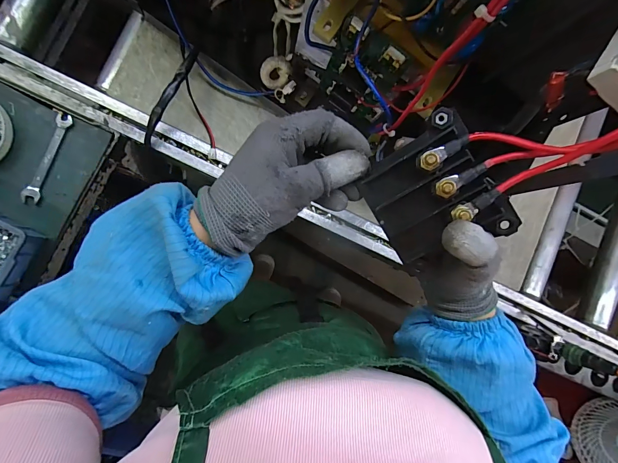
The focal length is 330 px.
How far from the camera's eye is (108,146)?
442 mm

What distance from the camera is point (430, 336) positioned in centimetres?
30.5

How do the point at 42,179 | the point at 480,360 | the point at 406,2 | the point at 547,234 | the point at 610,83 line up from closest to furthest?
the point at 610,83 < the point at 480,360 < the point at 406,2 < the point at 42,179 < the point at 547,234

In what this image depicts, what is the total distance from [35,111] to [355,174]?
0.46 metres

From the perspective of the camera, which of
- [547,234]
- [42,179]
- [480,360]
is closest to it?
[480,360]

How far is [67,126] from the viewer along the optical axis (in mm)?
436

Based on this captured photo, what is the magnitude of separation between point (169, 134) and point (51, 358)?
0.34 meters

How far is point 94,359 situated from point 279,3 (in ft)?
1.51

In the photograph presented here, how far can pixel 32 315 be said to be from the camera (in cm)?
23.6

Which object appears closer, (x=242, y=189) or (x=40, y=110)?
(x=242, y=189)

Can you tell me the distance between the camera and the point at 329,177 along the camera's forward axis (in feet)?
0.77

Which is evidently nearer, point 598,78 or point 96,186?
point 598,78

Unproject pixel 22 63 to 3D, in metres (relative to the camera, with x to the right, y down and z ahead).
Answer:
(-0.393, -0.231, 0.455)

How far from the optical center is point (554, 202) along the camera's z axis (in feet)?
1.90

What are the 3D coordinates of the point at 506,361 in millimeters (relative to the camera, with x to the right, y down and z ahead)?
(163, 107, 274)

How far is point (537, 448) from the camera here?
272 millimetres

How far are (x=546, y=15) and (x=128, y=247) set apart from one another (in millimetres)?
362

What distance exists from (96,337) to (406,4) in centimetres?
40.0

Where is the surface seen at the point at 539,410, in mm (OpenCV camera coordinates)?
(208, 162, 299)

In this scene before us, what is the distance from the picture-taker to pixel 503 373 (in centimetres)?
27.4

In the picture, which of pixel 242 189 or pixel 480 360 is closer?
pixel 242 189

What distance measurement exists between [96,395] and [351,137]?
0.844 ft

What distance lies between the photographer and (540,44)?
0.929ft
